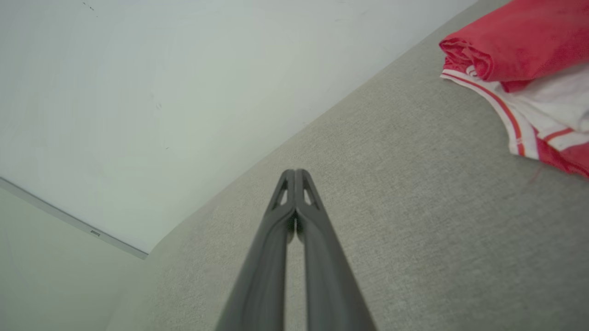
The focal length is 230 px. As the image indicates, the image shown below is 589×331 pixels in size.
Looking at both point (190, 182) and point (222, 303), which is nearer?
point (222, 303)

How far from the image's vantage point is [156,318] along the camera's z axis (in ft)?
1.171

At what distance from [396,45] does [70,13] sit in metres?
0.791

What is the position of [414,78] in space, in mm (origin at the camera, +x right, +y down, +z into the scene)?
(166, -115, 305)

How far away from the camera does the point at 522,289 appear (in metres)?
0.117

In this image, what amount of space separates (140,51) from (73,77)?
23.1 centimetres

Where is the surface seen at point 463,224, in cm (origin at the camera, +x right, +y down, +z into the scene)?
(12.1, 4.4, 15.5)

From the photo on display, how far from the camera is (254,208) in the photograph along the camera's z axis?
0.366 m

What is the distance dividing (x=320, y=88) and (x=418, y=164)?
42.8cm

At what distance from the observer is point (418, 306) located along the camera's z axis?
5.65 inches

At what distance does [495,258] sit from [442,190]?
2.32 inches

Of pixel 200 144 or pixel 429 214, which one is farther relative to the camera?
pixel 200 144

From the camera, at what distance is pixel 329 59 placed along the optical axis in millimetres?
548

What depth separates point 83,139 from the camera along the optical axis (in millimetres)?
696

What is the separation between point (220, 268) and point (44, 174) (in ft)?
3.101

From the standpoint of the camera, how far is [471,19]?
31.2 centimetres

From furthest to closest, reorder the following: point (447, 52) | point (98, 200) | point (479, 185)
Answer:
point (98, 200)
point (447, 52)
point (479, 185)

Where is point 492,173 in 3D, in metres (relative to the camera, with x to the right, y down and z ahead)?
(0.148, 0.008, 0.162)

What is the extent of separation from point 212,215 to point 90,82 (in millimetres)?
520

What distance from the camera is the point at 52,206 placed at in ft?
2.853

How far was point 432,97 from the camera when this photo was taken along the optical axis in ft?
0.835

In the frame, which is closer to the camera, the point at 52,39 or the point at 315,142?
the point at 315,142

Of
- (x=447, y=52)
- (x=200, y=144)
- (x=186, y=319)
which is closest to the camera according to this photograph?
(x=447, y=52)
